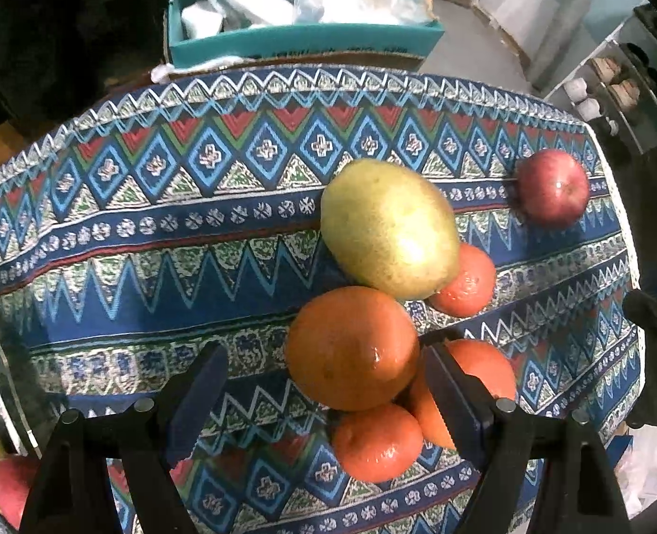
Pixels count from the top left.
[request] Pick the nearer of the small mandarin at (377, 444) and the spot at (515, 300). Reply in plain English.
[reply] The nearer one is the small mandarin at (377, 444).
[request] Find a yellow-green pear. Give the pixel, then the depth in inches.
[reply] (390, 227), 4.8 in
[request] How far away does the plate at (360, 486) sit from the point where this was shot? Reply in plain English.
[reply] This photo doesn't show any plate.
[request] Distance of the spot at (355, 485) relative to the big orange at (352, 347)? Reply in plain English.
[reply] Straight line: 4.3 in.
